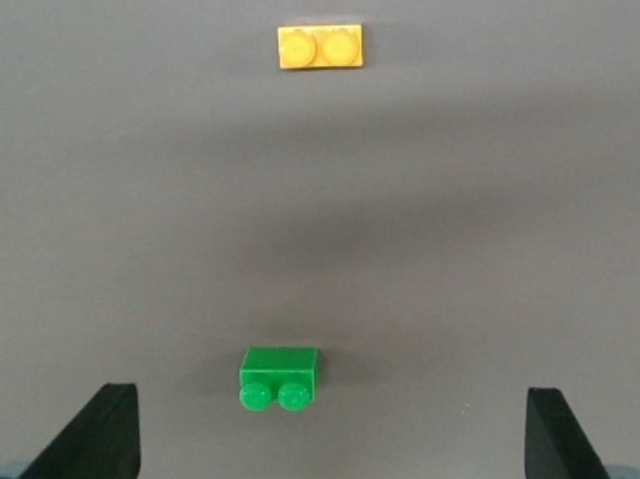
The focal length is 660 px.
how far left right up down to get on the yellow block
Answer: The in-plane displacement between the gripper axis and the yellow block amounts to 0.037 m left and 0.113 m up.
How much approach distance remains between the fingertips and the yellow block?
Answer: To be level with the yellow block, the gripper must still advance 0.332 m.
